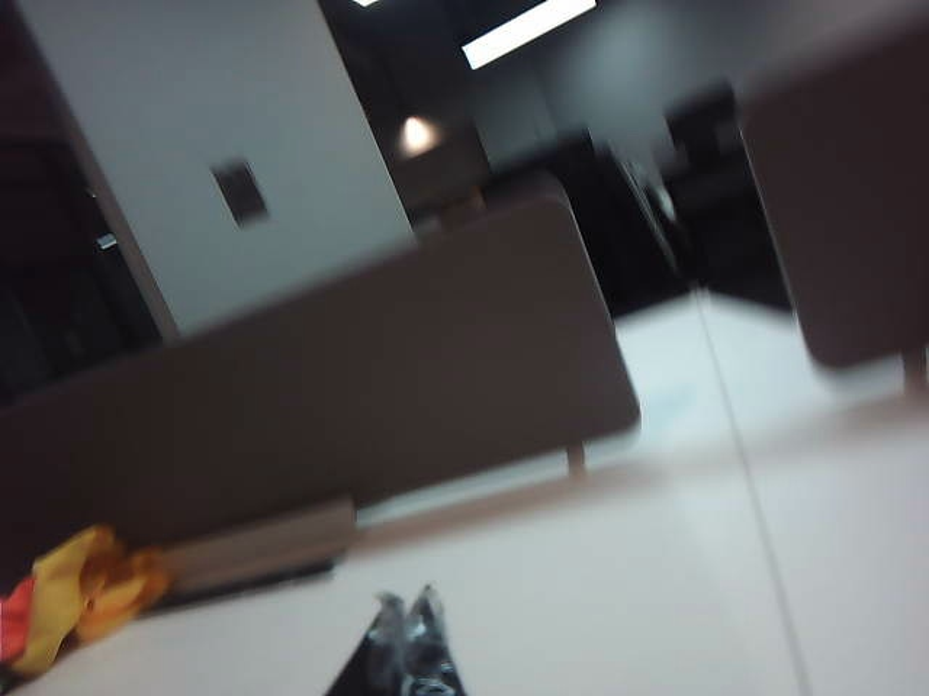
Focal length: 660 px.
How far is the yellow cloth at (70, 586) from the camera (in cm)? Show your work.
Actual size ≈ 14.2 cm
Edge pixels: (50, 552), (100, 637)
Size in the image = sqrt((100 - 50)^2 + (637 - 552)^2) = 99 px
Depth = focal length * actual size / size in the image = 660 * 14.2 / 99 = 94.7 cm
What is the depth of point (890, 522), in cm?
53.8
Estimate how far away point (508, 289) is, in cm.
82.2
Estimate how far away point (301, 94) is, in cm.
259.9
